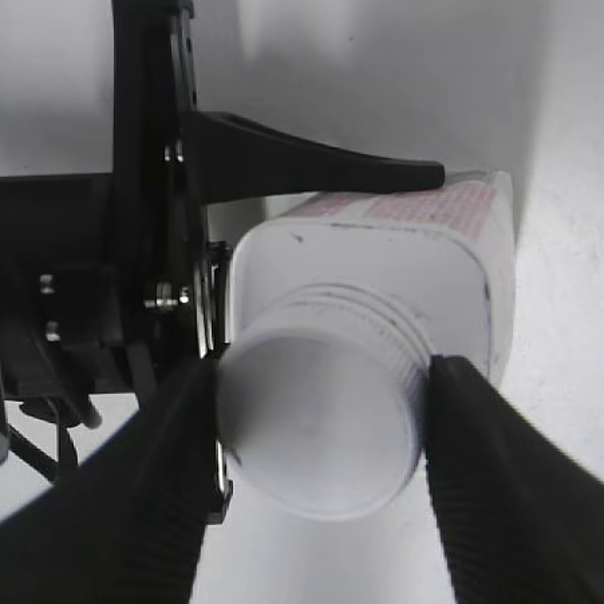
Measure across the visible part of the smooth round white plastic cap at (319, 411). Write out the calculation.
True span ≈ 4.4 cm
Opposite edges: (310, 517), (331, 284)
Span in pixels = sqrt((331 - 310)^2 + (517 - 284)^2) = 234 px
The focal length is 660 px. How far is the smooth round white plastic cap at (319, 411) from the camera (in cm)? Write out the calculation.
Distance from the camera = focal length * true span / span in pixels = 660 * 4.4 / 234 = 12.4 cm
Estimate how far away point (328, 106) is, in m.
0.22
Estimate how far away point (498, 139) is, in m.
0.21
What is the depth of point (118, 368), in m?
0.18
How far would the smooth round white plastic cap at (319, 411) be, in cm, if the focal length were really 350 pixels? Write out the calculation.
Distance from the camera = focal length * true span / span in pixels = 350 * 4.4 / 234 = 6.6 cm
